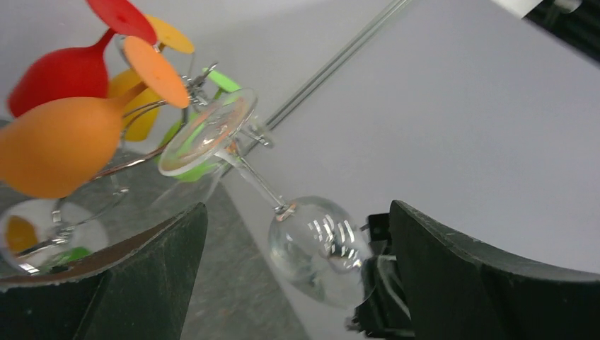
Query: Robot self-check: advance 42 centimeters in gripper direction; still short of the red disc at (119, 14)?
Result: No
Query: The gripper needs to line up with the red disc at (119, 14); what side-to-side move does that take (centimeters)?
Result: Left 18.7 centimeters
